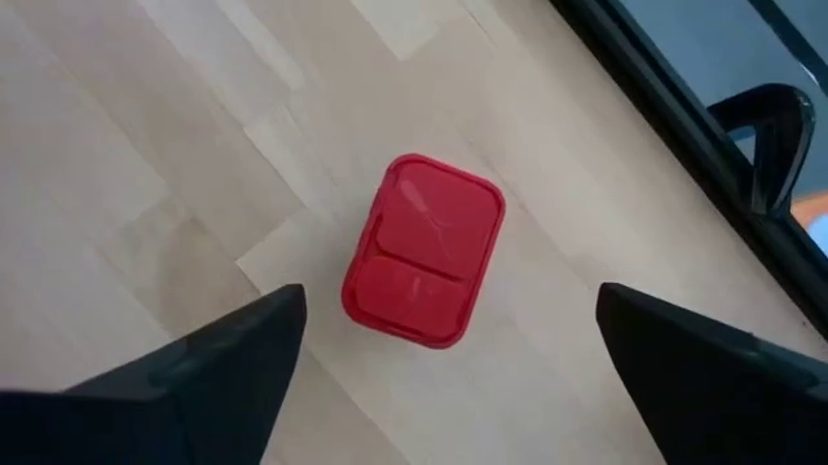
Is moving up or moving down in the wrist cam view what aims the gripper at the red lid at pixel <437, 208>? Reply in plain English.
Answer:
Shift up, then it points at the red lid at pixel <437, 208>.
How far does the camera sit from the red lid at pixel <437, 208>? Reply in plain English.
Answer:
It's about 6.1 inches away.
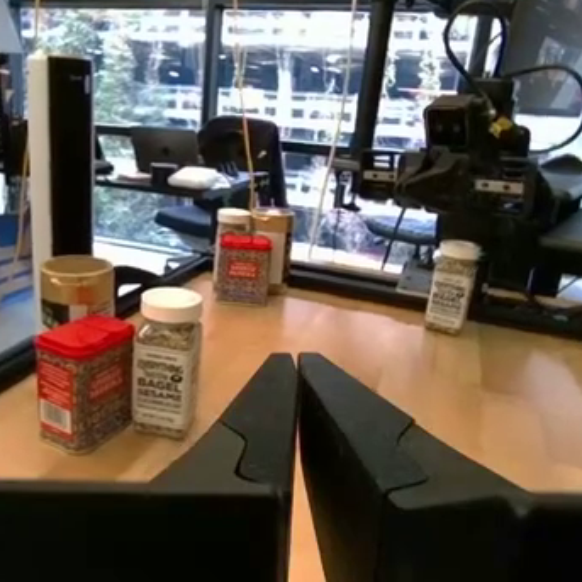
How far does the camera sit from the white lid at pixel <172, 304>? Reply in plain English.
Answer:
It's about 15.4 inches away.
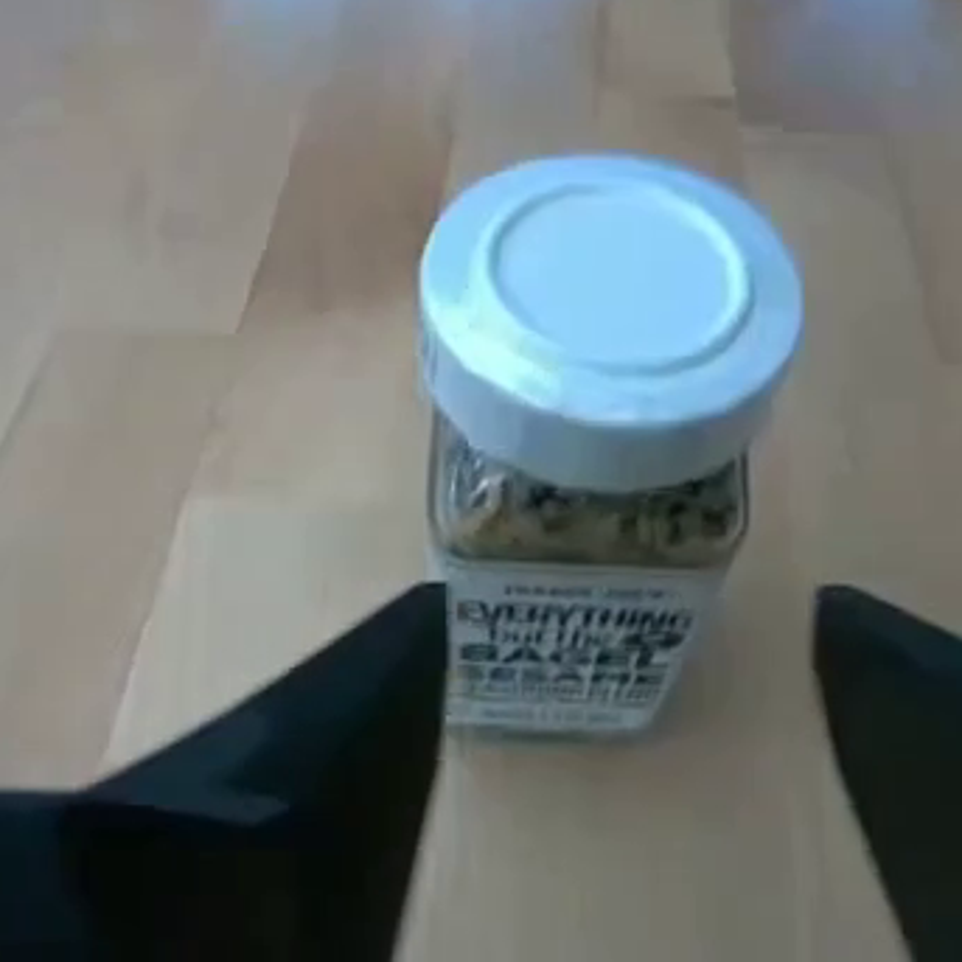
How far does the camera sit from the white-lidded spice jar at pixel <610, 284>? Reply in plain English.
Answer:
It's about 4.2 inches away.
